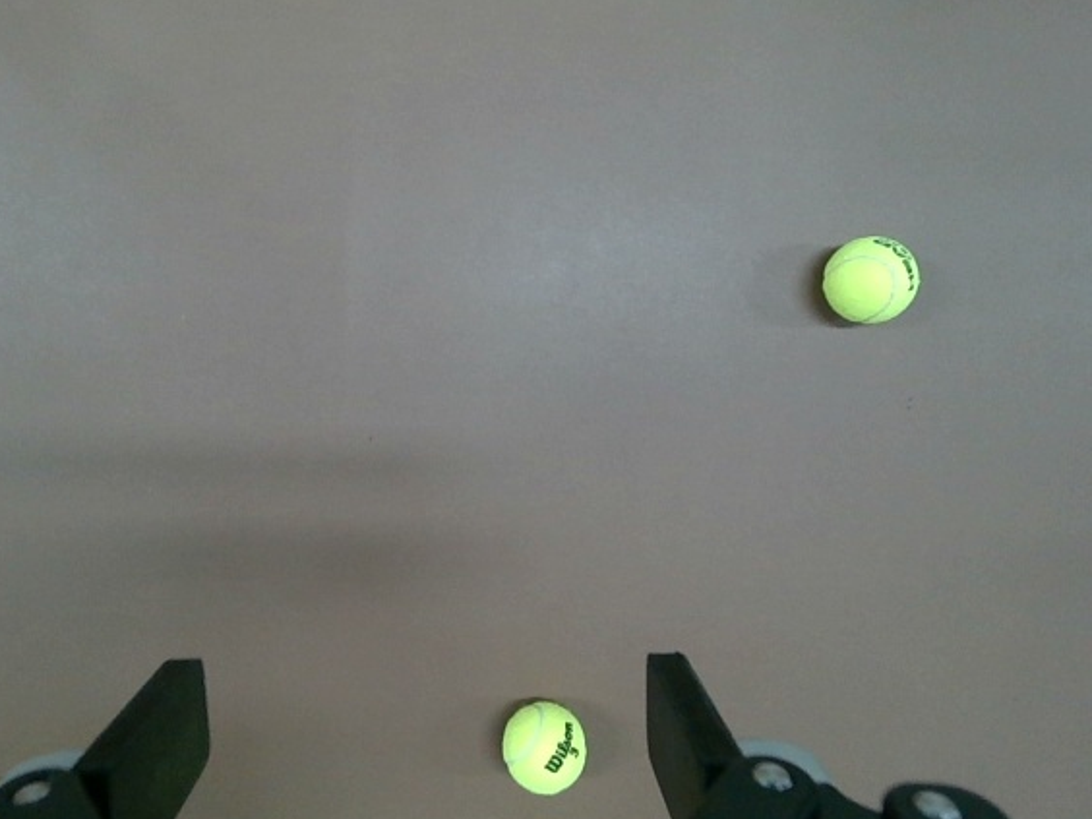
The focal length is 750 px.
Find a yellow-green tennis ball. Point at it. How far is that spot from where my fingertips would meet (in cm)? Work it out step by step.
Where the fingertips would meet: at (427, 667), depth: about 16.4 cm
Yellow-green tennis ball: at (870, 285), depth: about 55.4 cm
Ahead = object depth - fingertip depth = 55.4 - 16.4 = 39.0 cm
Right of the fingertips: about 30.3 cm
Down from the fingertips: about -14.1 cm
Total distance = sqrt(ahead^2 + right^2 + down^2) = sqrt(39.0^2 + 30.3^2 + (-14.1)^2) = 51.4 cm
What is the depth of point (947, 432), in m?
0.615
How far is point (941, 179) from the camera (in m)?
0.597
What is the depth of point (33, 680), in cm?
63.9
